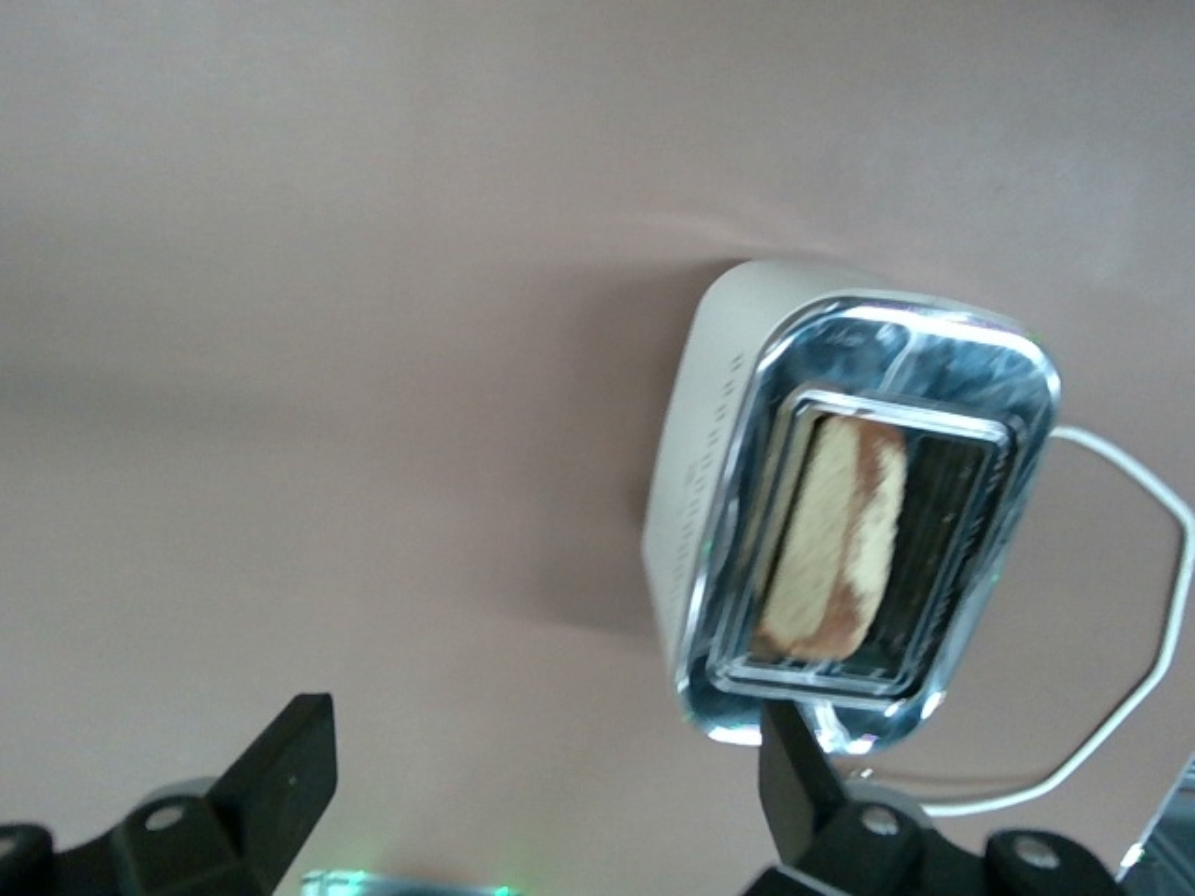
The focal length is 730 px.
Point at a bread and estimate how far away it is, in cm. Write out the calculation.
Location: (828, 583)
Edges: (807, 659), (867, 420)
Apparent size = √((867 − 807)² + (659 − 420)²) = 246 px
Real size ≈ 11.1 cm
Distance = focal length × real size / apparent size = 730 × 11.1 / 246 = 32.9 cm
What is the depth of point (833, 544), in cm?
31.4
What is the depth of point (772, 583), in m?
0.356
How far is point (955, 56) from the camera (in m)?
0.441
